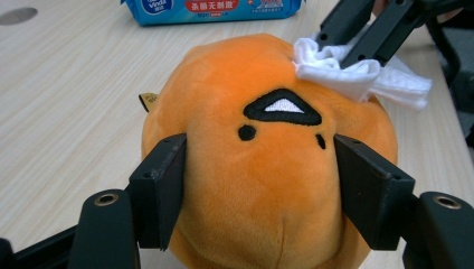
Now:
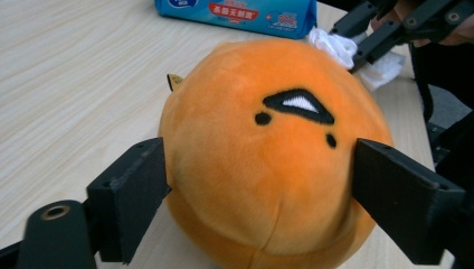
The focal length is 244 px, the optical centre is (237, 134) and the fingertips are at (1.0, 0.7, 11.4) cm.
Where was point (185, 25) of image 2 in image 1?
[167, 30]
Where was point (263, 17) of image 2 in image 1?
[244, 3]
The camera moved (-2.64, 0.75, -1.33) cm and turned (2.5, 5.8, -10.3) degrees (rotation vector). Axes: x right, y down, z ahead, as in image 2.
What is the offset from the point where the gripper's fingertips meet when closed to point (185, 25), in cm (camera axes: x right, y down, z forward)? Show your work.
In image 1: (167, 30)
Lens distortion: small
With the camera's turn undone = (167, 30) rotated by (-2.5, -5.8, 10.3) degrees = (160, 26)
Parallax in x = 160 − 185 = -25 px
Pixels from centre = 160 − 237 = -77 px
Depth = (focal length × move right − pixels from centre × move ahead) ÷ parallax = (244 × (-2.64) − (-77) × (-1.33)) ÷ (-25) = (-644.16 − 102.41) ÷ (-25) = -746.57 ÷ (-25) = 29.9 cm
Right of the camera ≈ -6.4 cm
Down from the camera ≈ -13.5 cm
From the fingertips = (right, down, depth) − fingertips = (-6.4, -13.5, 29.9) − (1.0, 0.7, 11.4) = (-7.4, -14.2, 18.5) cm
If I closed now, would that point be between the fingertips? no
